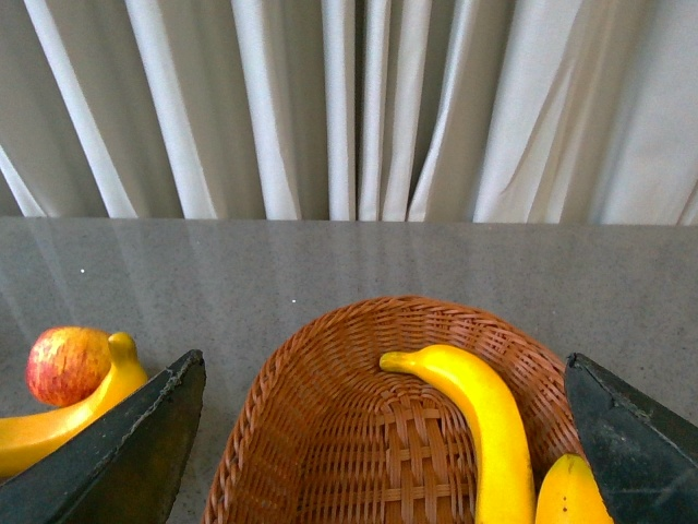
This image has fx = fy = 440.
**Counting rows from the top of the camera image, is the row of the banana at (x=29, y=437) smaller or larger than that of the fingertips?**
Larger.

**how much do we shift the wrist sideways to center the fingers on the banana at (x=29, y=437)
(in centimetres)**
Left 24.1 cm.

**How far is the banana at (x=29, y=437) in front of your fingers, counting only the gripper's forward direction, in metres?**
0.133 m.

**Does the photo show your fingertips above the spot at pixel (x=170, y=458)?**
Yes.

